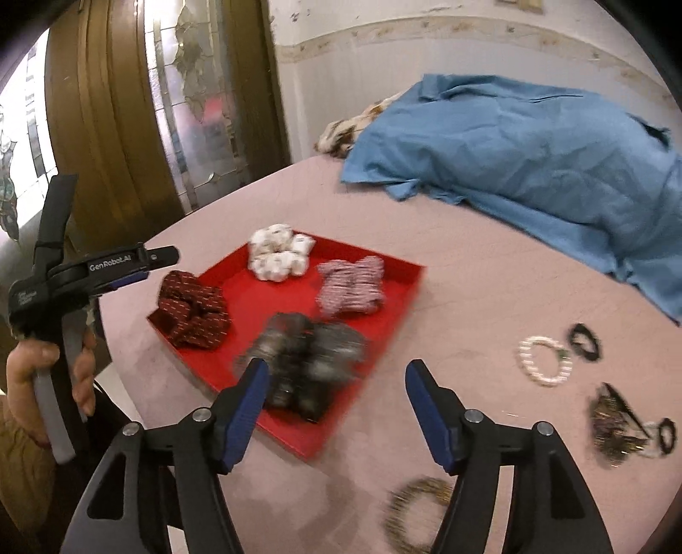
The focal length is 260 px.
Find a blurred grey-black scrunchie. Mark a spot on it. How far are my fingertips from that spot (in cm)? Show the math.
Where the fingertips would meet: pixel (338, 366), depth ≈ 12.9 cm
Blurred grey-black scrunchie: pixel (307, 357), depth ≈ 17.7 cm
Ahead = object depth - fingertip depth = 17.7 - 12.9 = 4.8 cm
Right of the fingertips ≈ -2.1 cm
Down from the fingertips ≈ 0.7 cm
Distance = sqrt(ahead^2 + right^2 + down^2) = sqrt(4.8^2 + (-2.1)^2 + 0.7^2) = 5.3 cm
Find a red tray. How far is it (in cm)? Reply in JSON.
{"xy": [264, 298], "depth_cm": 31.0}
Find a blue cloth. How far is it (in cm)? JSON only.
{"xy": [532, 162], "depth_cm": 36.3}
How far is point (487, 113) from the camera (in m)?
0.453
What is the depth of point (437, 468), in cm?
15.5
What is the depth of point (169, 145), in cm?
71.6
